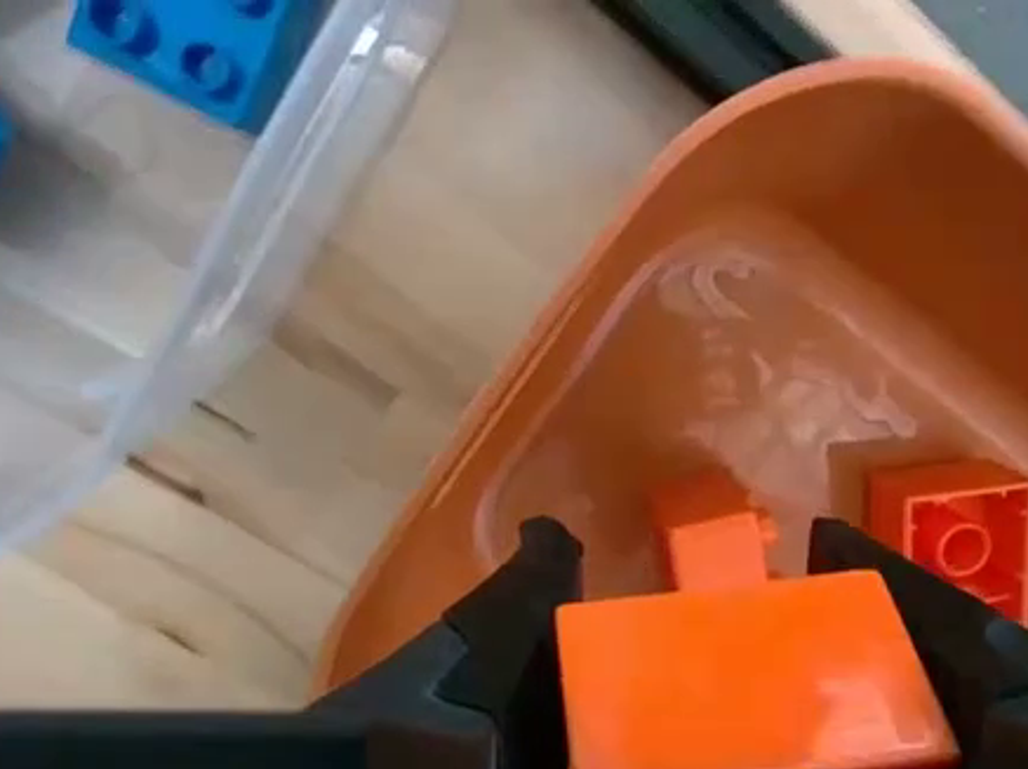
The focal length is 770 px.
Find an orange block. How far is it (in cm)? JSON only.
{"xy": [749, 690], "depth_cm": 6.9}
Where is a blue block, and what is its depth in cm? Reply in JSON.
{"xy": [215, 50], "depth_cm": 14.4}
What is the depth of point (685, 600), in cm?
7.5
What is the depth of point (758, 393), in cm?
18.8
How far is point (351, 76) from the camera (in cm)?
16.4
